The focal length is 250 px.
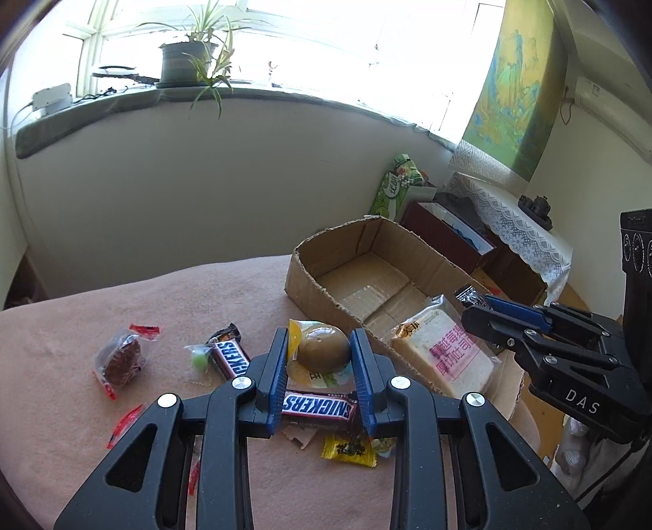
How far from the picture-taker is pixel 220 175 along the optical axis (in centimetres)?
56.2

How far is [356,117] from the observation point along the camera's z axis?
62.8 cm

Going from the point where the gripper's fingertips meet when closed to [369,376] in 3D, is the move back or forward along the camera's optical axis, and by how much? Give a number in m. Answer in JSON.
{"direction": "back", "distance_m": 0.048}

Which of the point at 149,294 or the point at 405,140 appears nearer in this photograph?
the point at 149,294

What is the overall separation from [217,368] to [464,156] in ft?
3.921

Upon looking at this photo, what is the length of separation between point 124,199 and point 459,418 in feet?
2.244

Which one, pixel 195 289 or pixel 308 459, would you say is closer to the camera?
pixel 308 459

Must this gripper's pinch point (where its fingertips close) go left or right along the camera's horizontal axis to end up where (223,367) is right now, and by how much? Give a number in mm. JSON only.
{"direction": "left", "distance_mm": 79}

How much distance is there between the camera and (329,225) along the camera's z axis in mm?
884

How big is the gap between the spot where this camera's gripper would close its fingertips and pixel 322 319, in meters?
0.104

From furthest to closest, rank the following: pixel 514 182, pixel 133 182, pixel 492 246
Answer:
1. pixel 514 182
2. pixel 492 246
3. pixel 133 182

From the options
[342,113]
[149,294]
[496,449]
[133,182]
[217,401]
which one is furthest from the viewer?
[342,113]

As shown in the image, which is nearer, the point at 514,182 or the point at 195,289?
the point at 195,289

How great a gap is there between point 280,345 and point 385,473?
0.157 meters

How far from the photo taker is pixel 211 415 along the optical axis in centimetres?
6.1

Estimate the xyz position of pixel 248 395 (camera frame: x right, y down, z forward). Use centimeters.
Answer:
(-2.4, 4.2, 7.4)

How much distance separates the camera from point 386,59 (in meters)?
1.170

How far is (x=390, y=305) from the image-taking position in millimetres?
296

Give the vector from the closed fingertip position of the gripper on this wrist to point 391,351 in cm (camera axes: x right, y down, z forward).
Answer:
(5.2, 2.5, 4.3)

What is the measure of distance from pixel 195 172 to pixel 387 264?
49.0cm

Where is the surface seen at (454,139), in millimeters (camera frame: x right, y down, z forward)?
(567, -557, 853)

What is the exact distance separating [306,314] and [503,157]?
1.540 m

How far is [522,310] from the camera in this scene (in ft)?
0.424

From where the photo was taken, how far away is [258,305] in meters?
0.254

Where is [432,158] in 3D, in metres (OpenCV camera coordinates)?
(0.457, -0.458, 0.888)

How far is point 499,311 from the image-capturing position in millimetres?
142
